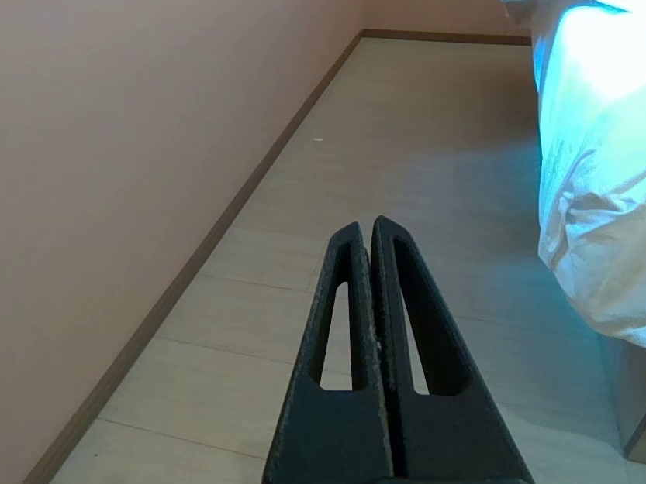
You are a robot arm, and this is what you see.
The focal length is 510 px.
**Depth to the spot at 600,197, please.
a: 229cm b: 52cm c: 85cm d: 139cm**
b

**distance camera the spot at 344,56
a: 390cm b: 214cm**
b

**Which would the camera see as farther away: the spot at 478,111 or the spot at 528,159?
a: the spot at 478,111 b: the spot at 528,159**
a

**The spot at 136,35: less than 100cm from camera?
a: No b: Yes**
b

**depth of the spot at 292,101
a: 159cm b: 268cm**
a

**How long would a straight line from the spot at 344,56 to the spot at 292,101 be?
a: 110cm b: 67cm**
b

